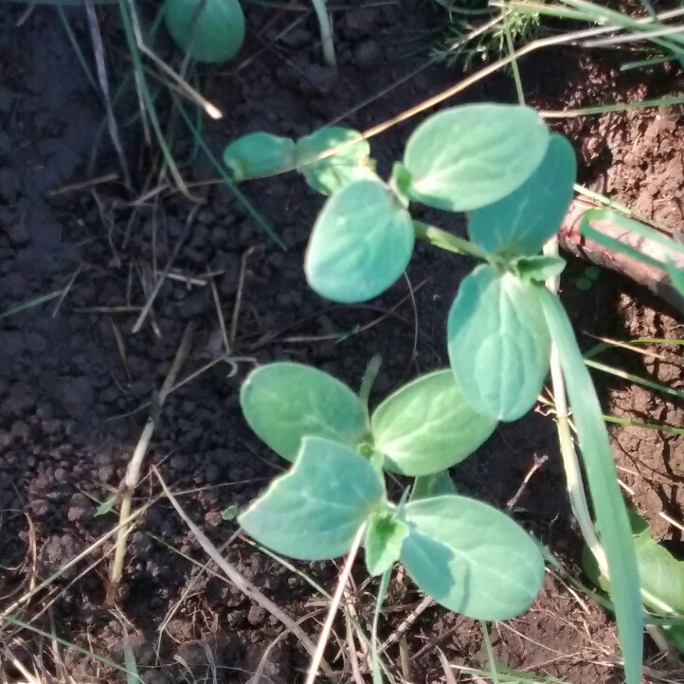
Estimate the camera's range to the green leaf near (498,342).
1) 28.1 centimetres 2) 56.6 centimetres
1) 28.1 centimetres
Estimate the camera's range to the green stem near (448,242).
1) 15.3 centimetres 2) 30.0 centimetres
2) 30.0 centimetres
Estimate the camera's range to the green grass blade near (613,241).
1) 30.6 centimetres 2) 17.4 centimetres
1) 30.6 centimetres
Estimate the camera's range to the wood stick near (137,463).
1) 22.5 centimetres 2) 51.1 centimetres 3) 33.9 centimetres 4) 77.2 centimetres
3) 33.9 centimetres
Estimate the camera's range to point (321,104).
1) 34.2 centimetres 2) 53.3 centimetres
1) 34.2 centimetres
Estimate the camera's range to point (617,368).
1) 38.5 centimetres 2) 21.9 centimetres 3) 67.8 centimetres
1) 38.5 centimetres
